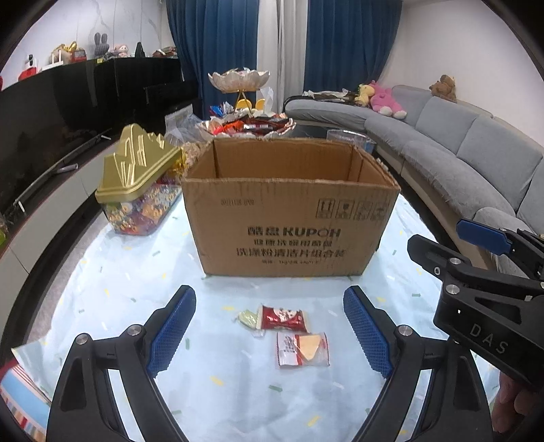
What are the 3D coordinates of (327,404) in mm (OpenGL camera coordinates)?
(61, -183, -158)

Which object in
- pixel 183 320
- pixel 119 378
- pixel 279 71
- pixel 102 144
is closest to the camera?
pixel 183 320

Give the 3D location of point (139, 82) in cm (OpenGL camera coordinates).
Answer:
(-127.7, 145.9, -136.8)

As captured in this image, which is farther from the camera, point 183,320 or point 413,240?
point 413,240

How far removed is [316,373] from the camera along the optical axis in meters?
0.188

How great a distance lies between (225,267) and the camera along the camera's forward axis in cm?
27.3

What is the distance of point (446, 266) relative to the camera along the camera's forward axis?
0.269ft

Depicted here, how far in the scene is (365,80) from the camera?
1.983 meters

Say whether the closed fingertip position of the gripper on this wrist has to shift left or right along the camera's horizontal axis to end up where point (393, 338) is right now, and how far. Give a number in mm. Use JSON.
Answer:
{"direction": "right", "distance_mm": 51}

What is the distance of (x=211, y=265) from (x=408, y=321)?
11.26 inches

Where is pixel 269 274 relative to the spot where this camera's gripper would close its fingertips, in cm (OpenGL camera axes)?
(0.1, -2.4, -15.1)

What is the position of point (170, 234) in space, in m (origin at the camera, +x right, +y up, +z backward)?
(-0.183, -0.007, -0.354)

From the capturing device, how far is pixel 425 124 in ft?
4.511

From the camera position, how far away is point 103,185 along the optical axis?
290mm

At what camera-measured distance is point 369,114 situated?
163.4cm

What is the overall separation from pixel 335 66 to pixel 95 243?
289.9 centimetres

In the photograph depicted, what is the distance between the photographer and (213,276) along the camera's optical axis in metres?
0.288

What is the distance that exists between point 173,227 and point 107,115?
67.54 inches

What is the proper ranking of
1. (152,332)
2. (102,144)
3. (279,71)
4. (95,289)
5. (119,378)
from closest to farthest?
(152,332) → (119,378) → (95,289) → (102,144) → (279,71)

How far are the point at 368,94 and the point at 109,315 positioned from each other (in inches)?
111.70

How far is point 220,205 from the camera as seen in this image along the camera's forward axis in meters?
0.206

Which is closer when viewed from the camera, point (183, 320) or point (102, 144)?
point (183, 320)

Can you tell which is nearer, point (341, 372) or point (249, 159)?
point (341, 372)

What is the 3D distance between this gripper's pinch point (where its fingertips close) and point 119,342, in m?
0.094

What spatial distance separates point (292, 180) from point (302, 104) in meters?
1.918

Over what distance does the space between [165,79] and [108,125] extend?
109.7 cm

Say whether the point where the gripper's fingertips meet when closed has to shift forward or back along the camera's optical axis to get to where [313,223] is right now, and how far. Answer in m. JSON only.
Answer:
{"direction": "forward", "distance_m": 0.089}
